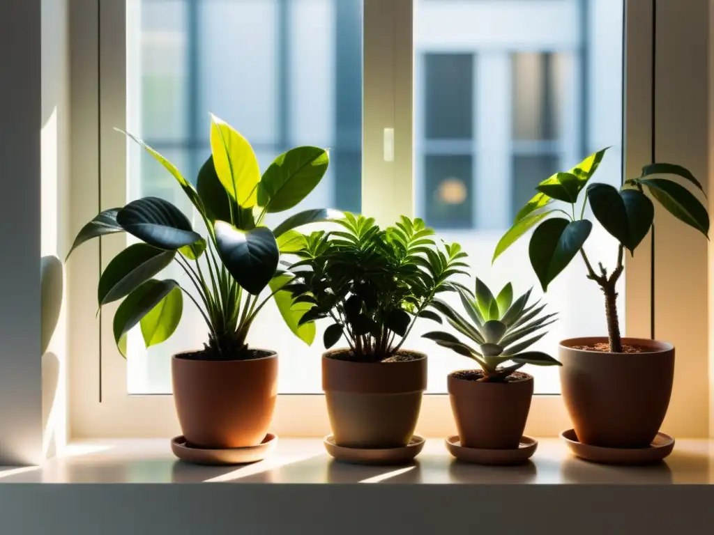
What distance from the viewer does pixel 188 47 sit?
1.70 m

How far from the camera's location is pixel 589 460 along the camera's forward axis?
1496 mm

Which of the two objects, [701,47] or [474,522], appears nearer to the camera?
[474,522]

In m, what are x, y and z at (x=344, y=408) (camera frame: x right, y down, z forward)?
(-0.02, 0.27, 1.45)

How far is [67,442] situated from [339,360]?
646 millimetres

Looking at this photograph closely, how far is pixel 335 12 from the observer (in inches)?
66.7

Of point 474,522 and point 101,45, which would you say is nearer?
point 474,522

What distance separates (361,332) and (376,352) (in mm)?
81

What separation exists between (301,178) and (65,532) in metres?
0.77

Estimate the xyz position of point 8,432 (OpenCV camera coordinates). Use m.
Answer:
(-0.67, 0.32, 1.46)

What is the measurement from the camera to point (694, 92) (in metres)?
1.65

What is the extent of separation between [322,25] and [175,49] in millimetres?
331

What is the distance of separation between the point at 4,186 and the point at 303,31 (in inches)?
28.0

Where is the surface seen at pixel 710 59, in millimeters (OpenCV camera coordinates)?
(761, -448, 1644)

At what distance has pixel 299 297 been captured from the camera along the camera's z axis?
1.48 m

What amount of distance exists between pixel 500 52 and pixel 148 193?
845 millimetres

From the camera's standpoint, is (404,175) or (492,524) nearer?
(492,524)

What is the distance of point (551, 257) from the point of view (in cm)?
133

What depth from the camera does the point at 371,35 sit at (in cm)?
167

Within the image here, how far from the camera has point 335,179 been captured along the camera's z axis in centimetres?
171

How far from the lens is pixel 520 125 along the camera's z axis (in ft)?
5.58
